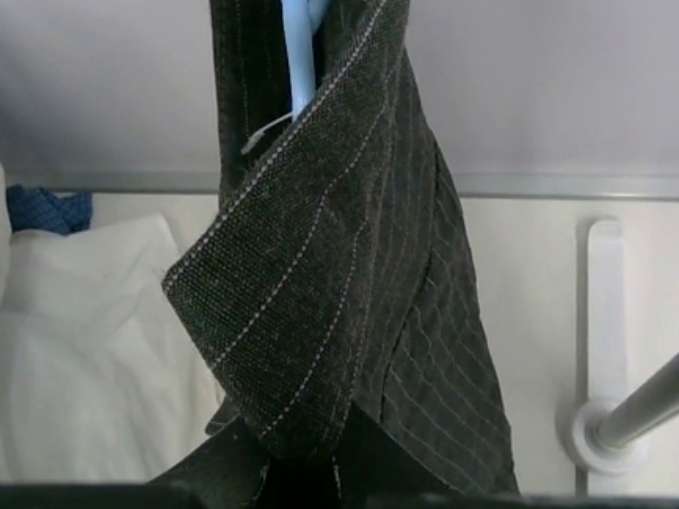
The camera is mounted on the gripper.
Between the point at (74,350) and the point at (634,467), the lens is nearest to the point at (634,467).
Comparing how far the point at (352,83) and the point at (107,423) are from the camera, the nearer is the point at (352,83).
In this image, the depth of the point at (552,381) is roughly 51 centimetres.
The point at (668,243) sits 54 centimetres from the camera.
